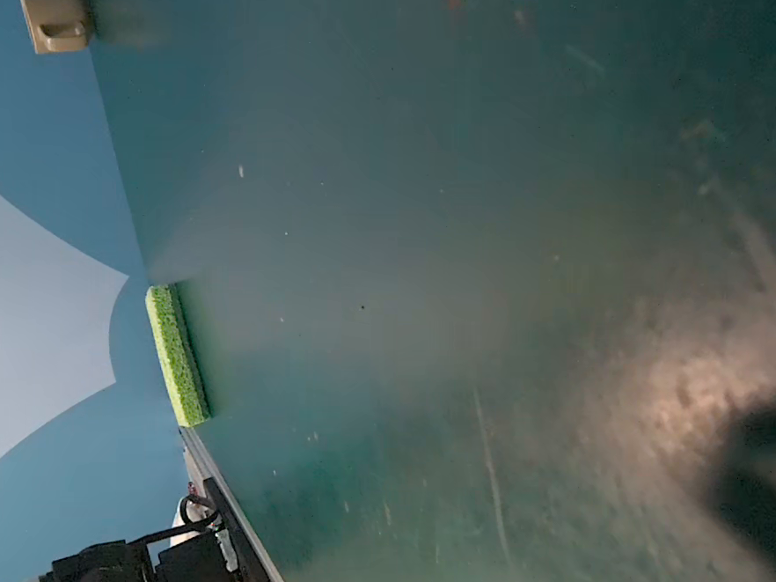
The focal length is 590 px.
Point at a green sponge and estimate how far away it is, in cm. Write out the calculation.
Location: (160, 300)
Opposite edges: (157, 286), (195, 425)
Size in pixels = sqrt((195 - 157)^2 + (425 - 286)^2) = 144 px
Actual size: about 11.6 cm
Distance from the camera = focal length * actual size / size in pixels = 590 * 11.6 / 144 = 47.5 cm
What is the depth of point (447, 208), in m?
0.13
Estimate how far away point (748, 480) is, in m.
0.08
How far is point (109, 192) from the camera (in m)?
0.72
